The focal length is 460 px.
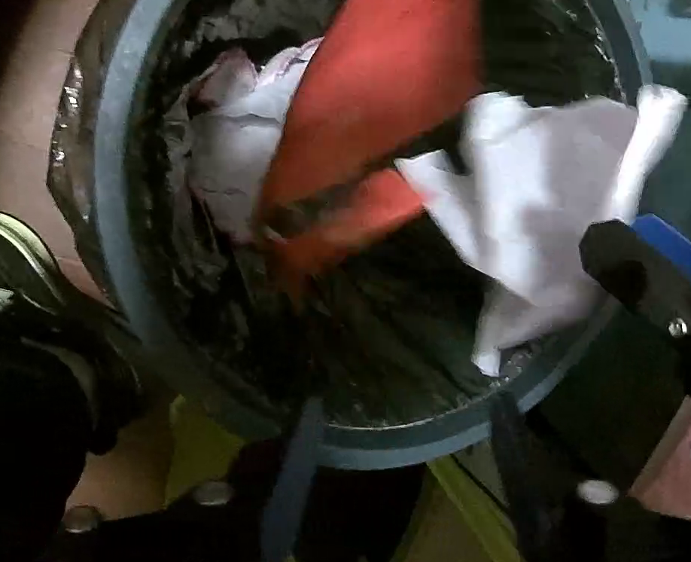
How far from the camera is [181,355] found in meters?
0.145

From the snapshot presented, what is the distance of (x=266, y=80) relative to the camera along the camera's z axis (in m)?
0.322

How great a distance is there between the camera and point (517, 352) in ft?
0.815

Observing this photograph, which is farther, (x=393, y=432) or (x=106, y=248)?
(x=393, y=432)

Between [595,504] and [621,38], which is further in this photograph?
[621,38]

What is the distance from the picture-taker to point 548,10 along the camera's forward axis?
0.668 feet

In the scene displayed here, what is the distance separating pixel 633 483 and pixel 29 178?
647mm

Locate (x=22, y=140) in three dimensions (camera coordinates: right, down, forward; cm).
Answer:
(-30.6, -12.9, 34.0)

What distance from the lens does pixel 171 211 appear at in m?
0.183

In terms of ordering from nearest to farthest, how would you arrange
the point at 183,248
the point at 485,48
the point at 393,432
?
the point at 183,248, the point at 393,432, the point at 485,48

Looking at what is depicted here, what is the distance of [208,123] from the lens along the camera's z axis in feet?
1.016

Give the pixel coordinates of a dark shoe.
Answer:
(7, 296)

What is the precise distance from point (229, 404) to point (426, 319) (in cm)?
16.4

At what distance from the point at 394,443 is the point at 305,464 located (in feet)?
0.355

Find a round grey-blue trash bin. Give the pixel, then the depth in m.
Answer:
[120,116], 0.117 m

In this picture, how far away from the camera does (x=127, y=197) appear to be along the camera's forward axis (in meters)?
0.126

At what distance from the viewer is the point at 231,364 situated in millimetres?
177

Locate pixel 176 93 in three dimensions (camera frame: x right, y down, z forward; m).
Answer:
(-0.078, -0.084, 0.187)

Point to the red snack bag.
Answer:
(400, 61)
